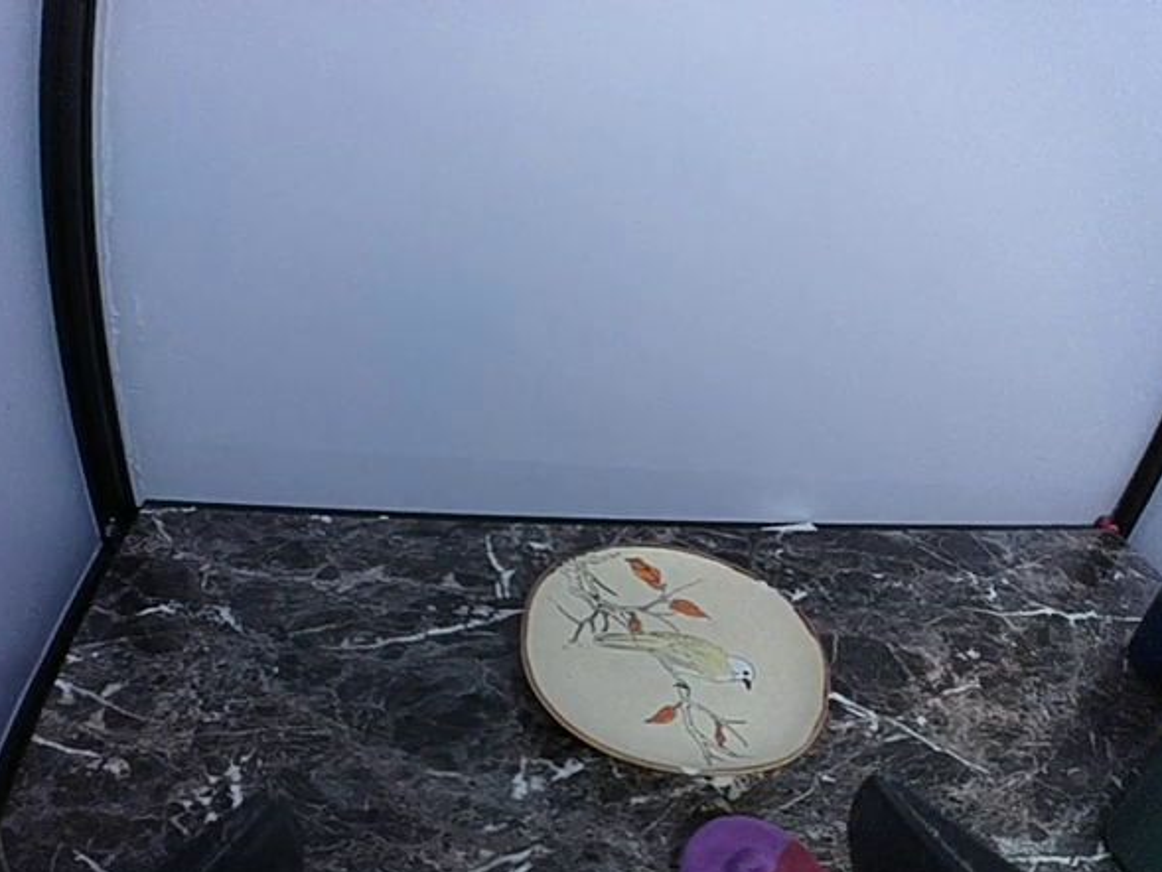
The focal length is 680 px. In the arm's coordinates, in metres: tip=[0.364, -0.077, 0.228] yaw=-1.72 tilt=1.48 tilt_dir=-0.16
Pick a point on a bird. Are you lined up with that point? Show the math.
Bird: pixel (685, 655)
Going straight down, the gripper lands: below the picture
Offset right in the picture ≈ 0.107 m
Offset up in the picture ≈ 0.255 m
Picture right, in the arm's axes = (cos(yaw), sin(yaw)) = (cos(-1.72), sin(-1.72)) = (-0.149, -0.989)
Picture up, in the arm's axes = (-sin(yaw), cos(yaw)) = (0.989, -0.149)
Move = offset right × picture right + offset up × picture up = 0.107 × (-0.149, -0.989) + 0.255 × (0.989, -0.149) = (0.236, -0.144) m
Goal = tip + move = (0.364, -0.077) + (0.236, -0.144) = (0.600, -0.221) m
Length of the move = √(0.236² + (-0.144)²) = 0.276 m
Lined up (within 0.02 m)? 0.276 ≥ 0.02, so no
